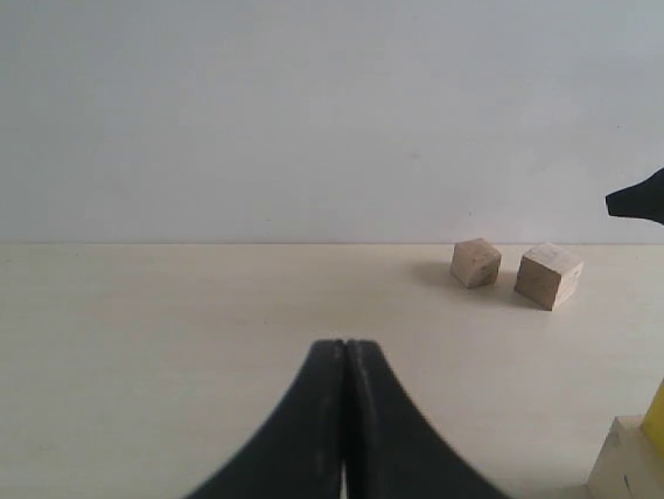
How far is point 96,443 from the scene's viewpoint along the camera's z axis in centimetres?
47.4

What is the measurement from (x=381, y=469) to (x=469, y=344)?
21.08 inches

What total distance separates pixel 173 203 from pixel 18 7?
0.819 feet

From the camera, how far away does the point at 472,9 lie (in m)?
0.581

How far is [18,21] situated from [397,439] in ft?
2.063

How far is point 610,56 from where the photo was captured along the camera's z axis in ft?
2.023

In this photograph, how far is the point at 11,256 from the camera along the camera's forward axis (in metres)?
0.686

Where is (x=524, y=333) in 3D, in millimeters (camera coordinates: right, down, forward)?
(202, 88, 604)

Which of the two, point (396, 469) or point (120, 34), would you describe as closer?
point (396, 469)

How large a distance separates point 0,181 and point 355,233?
1.358 feet

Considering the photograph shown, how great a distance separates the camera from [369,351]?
11.2 centimetres

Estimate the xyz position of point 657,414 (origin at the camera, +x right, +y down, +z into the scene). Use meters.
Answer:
(0.215, 0.108, 0.383)

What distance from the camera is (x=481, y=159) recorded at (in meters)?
0.681

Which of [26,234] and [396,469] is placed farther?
[26,234]

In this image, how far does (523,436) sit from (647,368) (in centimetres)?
17.0

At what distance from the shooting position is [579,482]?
458 mm

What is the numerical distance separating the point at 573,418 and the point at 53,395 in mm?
455

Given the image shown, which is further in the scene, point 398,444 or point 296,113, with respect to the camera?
point 296,113

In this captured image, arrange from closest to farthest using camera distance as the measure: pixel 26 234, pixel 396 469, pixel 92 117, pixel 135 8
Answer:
1. pixel 396 469
2. pixel 135 8
3. pixel 92 117
4. pixel 26 234

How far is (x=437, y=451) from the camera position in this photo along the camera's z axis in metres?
0.078

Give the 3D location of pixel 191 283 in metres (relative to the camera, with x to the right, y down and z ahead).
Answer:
(-0.158, 0.038, 0.654)

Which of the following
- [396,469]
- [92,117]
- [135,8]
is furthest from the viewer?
[92,117]

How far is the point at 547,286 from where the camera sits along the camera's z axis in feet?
2.073
